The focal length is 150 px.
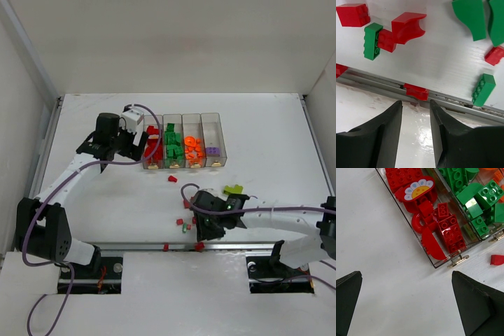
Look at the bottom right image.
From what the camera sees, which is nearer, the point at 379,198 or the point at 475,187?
the point at 475,187

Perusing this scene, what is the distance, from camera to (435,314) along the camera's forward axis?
286 millimetres

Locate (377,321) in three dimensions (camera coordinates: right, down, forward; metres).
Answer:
(-0.083, 0.137, 0.288)

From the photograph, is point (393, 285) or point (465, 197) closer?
point (465, 197)

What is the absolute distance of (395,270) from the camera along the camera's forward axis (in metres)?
0.292

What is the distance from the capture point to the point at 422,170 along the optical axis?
284mm

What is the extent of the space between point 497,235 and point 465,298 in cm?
17.5

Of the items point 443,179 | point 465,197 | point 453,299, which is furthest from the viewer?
point 453,299

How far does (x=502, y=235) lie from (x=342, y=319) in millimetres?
248

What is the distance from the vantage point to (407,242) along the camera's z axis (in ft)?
0.965

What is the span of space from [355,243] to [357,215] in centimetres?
5.5

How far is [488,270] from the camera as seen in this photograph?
288 millimetres

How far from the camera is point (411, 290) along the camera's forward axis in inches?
11.39

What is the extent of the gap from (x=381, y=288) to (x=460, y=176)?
250mm

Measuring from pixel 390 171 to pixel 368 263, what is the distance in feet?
0.583

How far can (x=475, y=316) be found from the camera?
0.096m

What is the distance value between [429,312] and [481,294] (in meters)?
0.219

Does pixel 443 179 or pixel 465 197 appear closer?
pixel 443 179

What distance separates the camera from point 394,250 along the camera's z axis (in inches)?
11.57

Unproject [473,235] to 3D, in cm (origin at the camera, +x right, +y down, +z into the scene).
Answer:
(8.9, -2.7, 26.2)

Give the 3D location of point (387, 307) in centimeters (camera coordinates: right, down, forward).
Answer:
(-6.3, 10.7, 28.9)

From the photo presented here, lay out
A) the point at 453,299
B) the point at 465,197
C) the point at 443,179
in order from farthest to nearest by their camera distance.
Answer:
the point at 453,299 → the point at 465,197 → the point at 443,179

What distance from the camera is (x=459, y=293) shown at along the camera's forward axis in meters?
0.128
